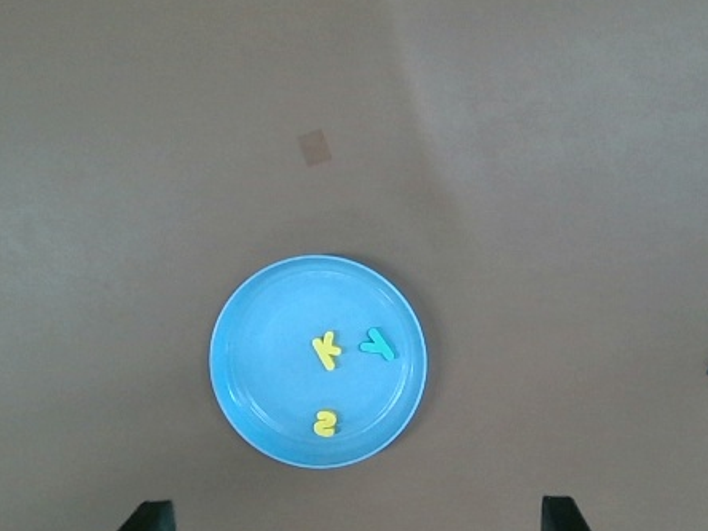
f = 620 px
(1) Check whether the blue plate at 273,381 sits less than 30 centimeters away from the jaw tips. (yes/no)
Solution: No.
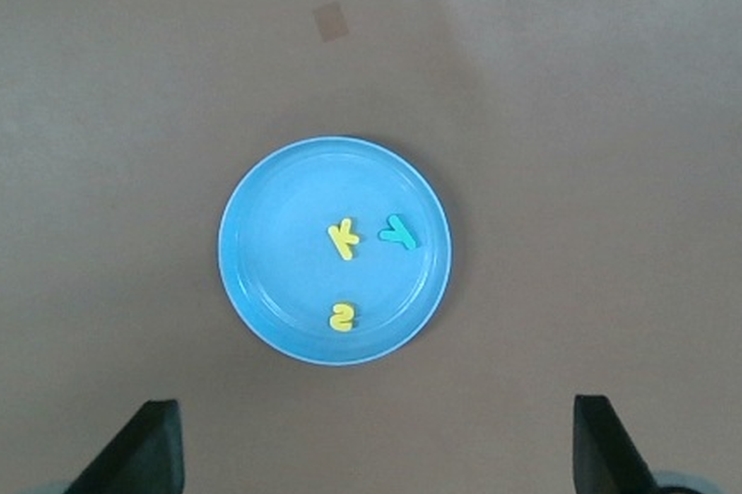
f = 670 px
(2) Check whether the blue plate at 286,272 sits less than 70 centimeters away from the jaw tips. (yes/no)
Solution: Yes.
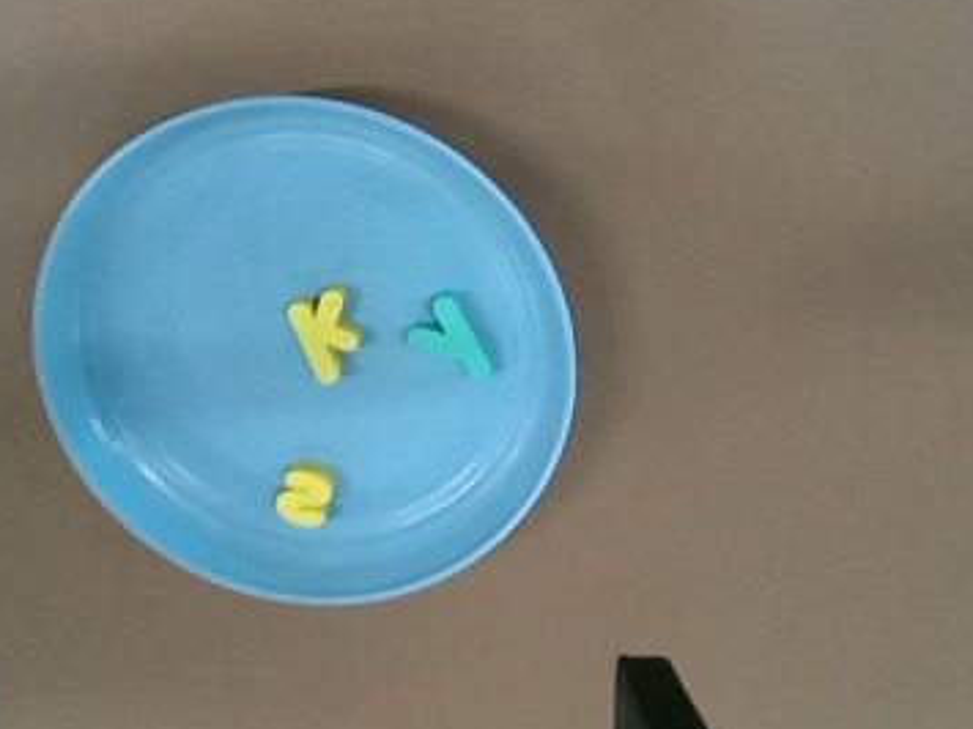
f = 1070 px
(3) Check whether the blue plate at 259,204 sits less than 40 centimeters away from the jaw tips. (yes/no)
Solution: Yes.
